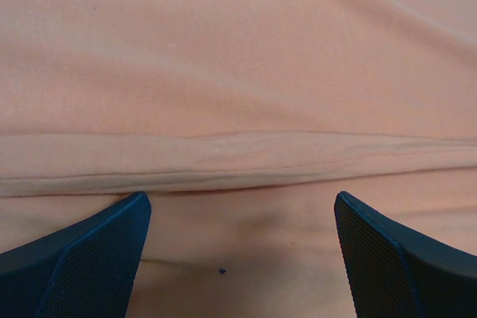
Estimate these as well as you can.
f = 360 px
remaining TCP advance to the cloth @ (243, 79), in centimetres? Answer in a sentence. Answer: The approach-axis offset between the TCP and the cloth @ (243, 79) is 7 centimetres.
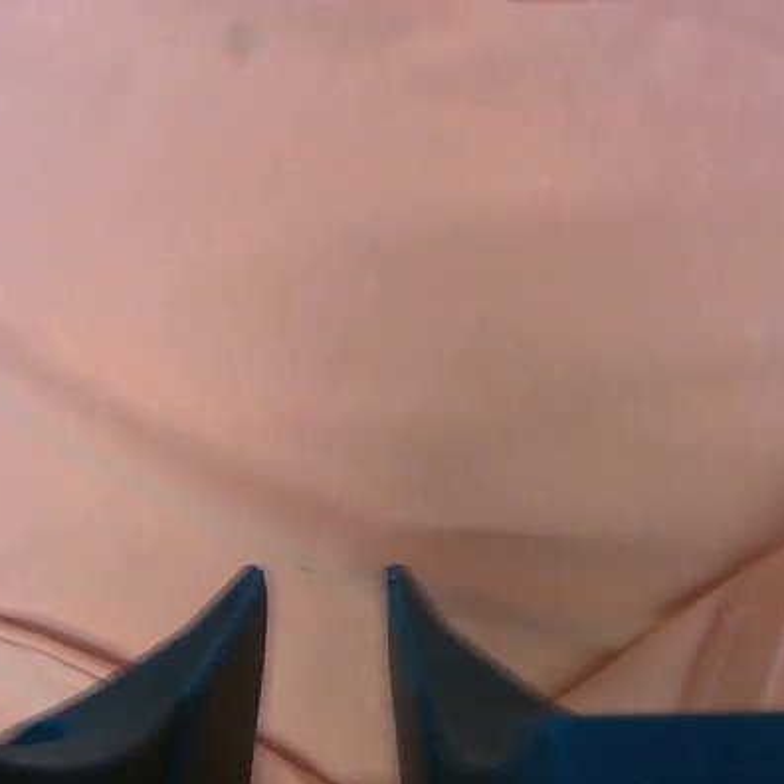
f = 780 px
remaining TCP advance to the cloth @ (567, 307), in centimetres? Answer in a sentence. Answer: The approach-axis offset between the TCP and the cloth @ (567, 307) is 5 centimetres.
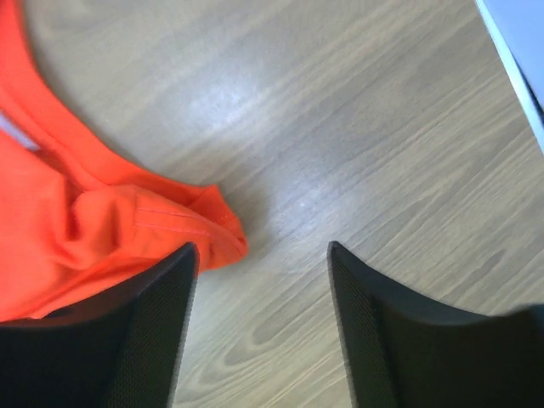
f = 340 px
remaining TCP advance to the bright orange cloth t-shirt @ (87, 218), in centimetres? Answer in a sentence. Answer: The approach-axis offset between the TCP and the bright orange cloth t-shirt @ (87, 218) is 3 centimetres.
